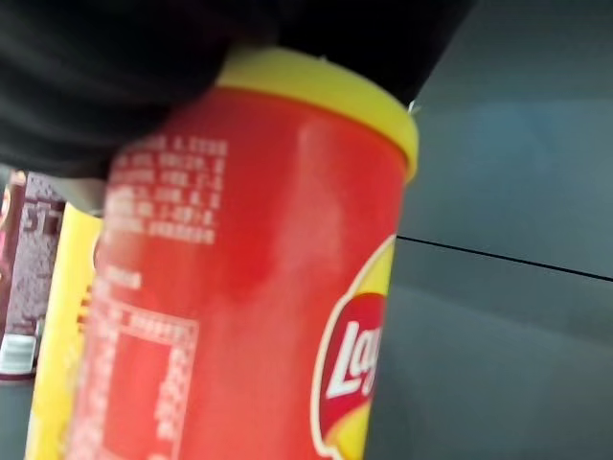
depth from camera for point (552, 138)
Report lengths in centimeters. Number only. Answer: 19.2
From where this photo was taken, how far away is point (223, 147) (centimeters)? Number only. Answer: 5.2
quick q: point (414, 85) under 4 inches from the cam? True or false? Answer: true
